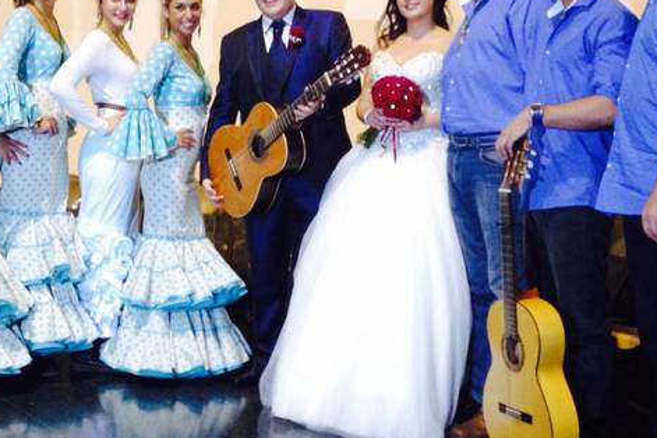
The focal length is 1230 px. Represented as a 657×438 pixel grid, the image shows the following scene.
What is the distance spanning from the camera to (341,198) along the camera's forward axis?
4496 millimetres

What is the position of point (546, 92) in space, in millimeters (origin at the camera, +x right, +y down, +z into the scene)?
(692, -403, 3974)

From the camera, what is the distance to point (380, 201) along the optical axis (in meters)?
4.38

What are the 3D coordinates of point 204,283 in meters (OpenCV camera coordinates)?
(-0.52, 0.27, 5.08)

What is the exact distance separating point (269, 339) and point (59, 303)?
0.89m

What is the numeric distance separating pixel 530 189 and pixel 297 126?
1061mm

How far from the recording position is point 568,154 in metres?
3.87

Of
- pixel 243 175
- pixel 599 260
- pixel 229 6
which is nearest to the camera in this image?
pixel 599 260

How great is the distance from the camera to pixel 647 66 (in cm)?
340

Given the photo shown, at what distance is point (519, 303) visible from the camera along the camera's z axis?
12.5 feet

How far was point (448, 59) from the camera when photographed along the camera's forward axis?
4.34 meters

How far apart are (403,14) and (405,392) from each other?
142cm

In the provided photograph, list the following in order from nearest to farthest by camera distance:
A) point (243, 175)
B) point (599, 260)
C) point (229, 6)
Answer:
1. point (599, 260)
2. point (243, 175)
3. point (229, 6)

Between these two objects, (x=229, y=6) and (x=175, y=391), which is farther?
(x=229, y=6)

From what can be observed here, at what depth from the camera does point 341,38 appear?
497 cm

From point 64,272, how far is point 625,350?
220 centimetres

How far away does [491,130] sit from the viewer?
162 inches

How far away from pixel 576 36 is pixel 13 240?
2.40m

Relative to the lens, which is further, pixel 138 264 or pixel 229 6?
pixel 229 6

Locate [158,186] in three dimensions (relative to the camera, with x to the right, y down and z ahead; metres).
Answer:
(-0.71, -0.14, 5.13)

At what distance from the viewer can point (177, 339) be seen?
5.07 m

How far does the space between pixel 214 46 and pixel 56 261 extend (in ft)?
8.36

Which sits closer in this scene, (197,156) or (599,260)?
(599,260)
